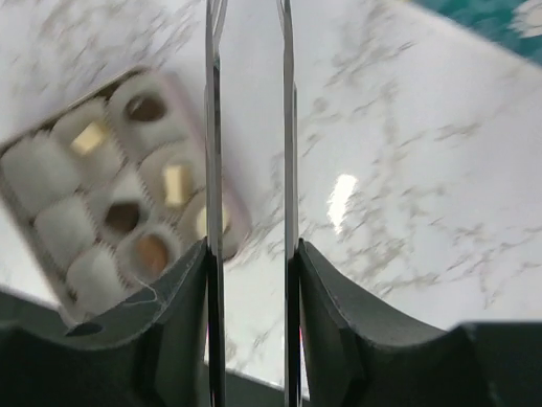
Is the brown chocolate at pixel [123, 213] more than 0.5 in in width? yes
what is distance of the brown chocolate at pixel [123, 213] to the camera 37.6 cm
